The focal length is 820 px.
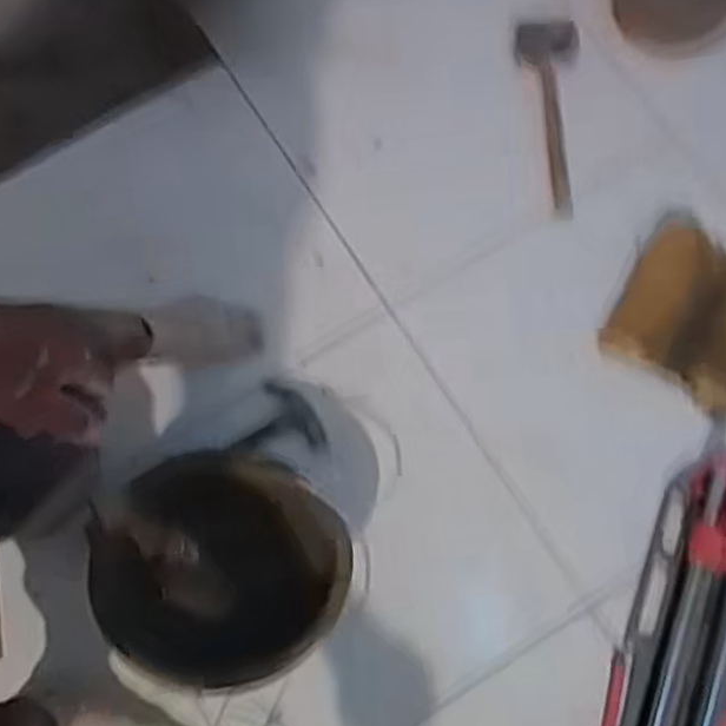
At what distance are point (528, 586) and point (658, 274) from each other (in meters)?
0.49

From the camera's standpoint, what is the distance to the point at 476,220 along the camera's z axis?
1279 millimetres

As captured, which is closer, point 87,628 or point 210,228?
point 87,628

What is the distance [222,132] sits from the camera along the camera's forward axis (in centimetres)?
134.6

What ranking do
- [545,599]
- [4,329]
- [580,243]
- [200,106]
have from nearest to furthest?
[4,329]
[545,599]
[580,243]
[200,106]

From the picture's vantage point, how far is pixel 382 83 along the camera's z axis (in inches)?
53.33

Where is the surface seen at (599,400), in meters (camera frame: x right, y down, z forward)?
(0.338, 0.057, 1.152)

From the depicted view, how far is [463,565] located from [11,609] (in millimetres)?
621

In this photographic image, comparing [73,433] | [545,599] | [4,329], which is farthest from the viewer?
[545,599]

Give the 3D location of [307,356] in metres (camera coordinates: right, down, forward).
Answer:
(-0.077, -0.003, 1.203)

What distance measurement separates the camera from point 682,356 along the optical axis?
1124 millimetres

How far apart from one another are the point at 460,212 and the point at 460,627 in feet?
2.04

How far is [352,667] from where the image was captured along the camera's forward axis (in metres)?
1.07

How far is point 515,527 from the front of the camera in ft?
3.73

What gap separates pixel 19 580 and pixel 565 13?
3.877 ft

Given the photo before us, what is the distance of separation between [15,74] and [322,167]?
1.583 feet

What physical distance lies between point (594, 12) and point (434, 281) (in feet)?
1.68

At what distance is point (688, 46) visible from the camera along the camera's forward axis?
50.68 inches

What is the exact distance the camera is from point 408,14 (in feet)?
4.47

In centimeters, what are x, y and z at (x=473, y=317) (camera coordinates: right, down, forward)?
(16.5, -6.0, 121.8)

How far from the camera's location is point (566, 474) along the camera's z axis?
3.754ft

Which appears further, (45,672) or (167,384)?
(167,384)
